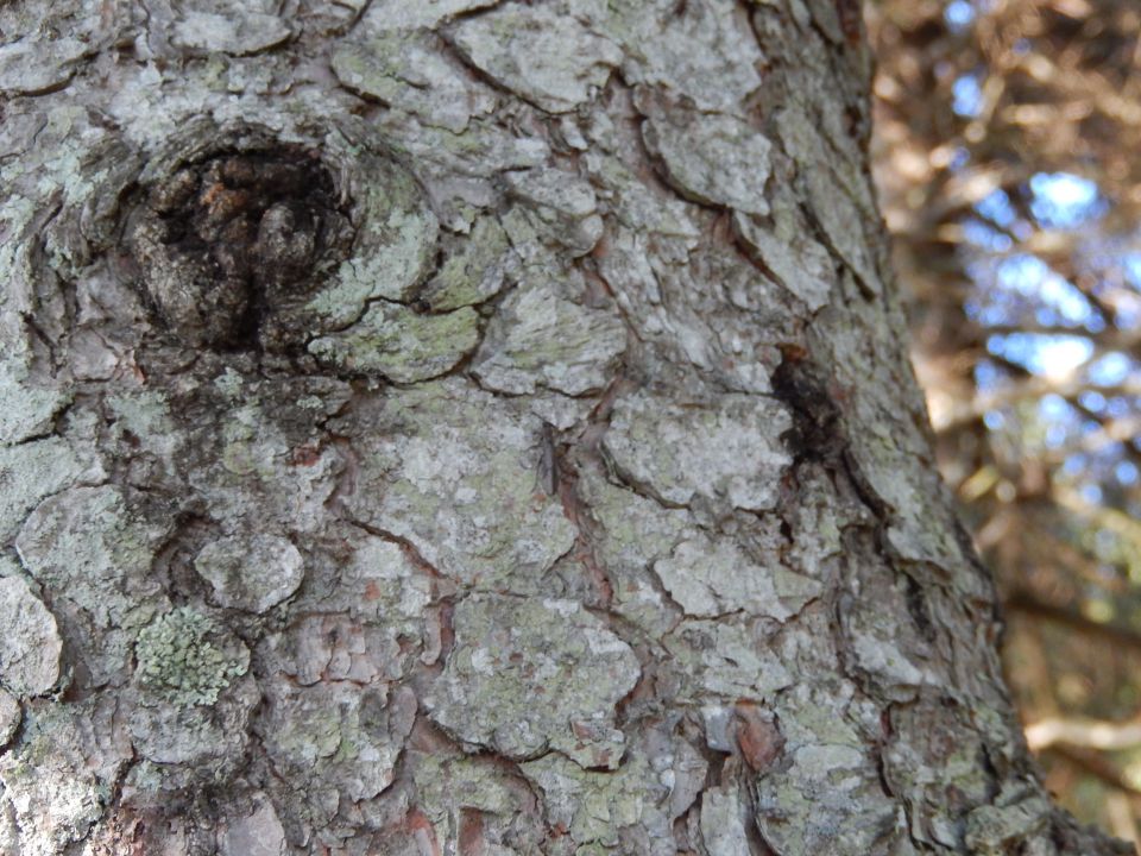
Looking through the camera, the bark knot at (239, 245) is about 11.2 in away.
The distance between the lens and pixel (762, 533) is 11.6 in.
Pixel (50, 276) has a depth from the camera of 11.2 in.
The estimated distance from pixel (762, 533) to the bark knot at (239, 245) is 4.3 in.
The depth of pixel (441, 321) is 11.4 in.
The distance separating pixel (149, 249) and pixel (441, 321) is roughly 2.1 in.
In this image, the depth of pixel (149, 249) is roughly 11.1 in.
